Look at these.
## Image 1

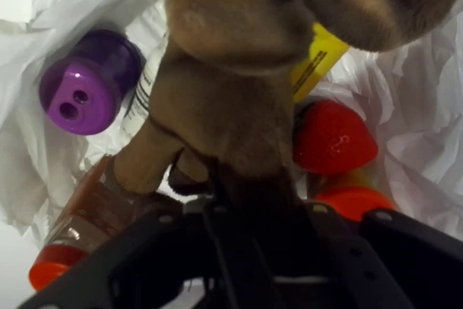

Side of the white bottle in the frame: left.
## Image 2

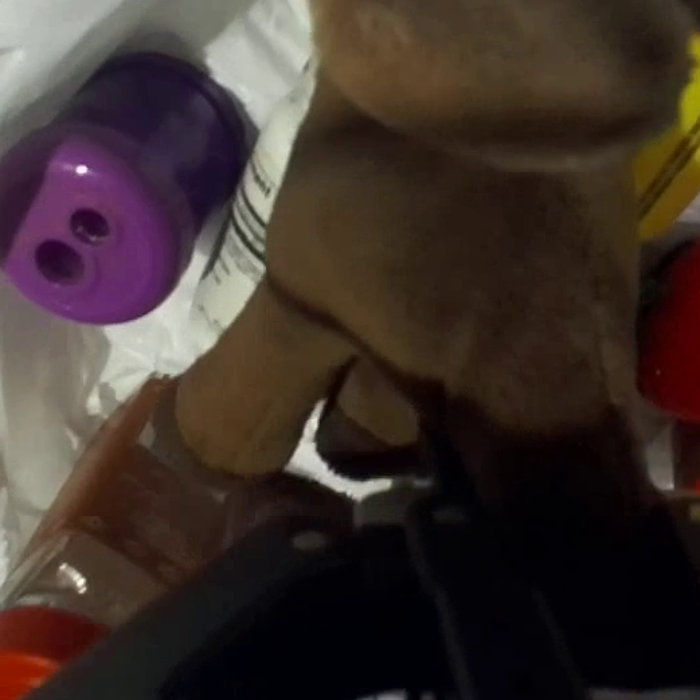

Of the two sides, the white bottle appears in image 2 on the left.
